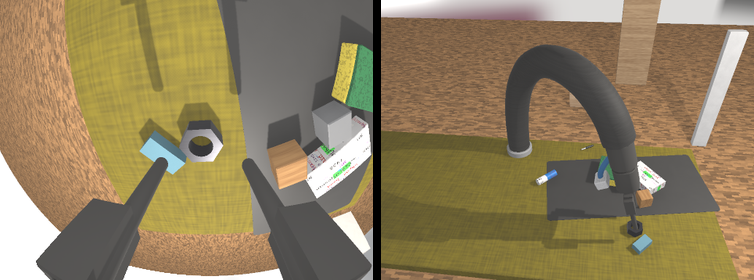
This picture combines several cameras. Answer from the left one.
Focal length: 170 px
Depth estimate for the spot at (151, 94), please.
about 16.3cm
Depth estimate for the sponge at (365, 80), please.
about 8.6cm
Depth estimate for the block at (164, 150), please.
about 17.7cm
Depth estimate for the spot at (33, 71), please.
about 97.7cm
